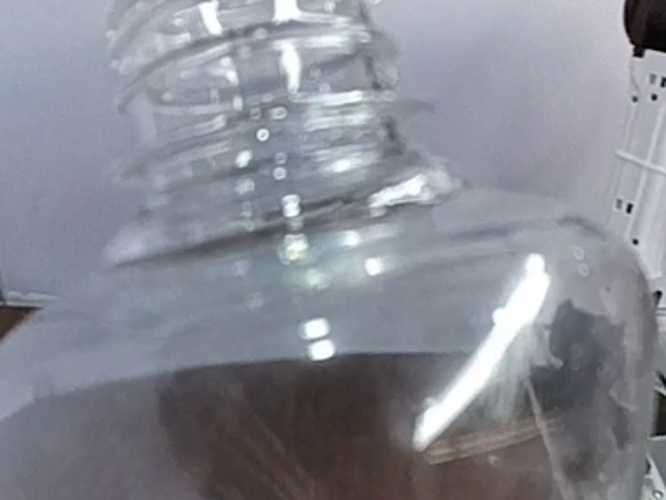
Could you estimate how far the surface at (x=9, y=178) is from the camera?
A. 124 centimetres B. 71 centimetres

B.

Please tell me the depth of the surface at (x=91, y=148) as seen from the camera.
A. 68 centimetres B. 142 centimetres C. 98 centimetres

A.

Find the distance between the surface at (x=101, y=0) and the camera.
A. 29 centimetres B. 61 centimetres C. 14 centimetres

B.

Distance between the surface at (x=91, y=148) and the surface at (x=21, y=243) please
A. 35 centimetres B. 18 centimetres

B.

